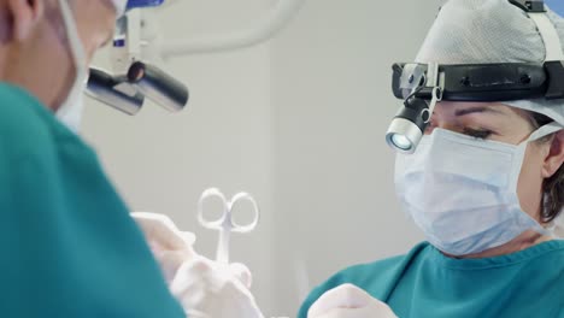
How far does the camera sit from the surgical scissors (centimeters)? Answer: 124.7 cm
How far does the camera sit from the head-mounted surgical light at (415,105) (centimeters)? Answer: 119.6 cm
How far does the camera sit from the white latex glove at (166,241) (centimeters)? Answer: 114.2 cm
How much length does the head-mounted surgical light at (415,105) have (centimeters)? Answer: 10.0 cm
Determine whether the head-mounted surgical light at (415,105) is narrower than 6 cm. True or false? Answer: true
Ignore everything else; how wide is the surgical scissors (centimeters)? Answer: 6.9 cm
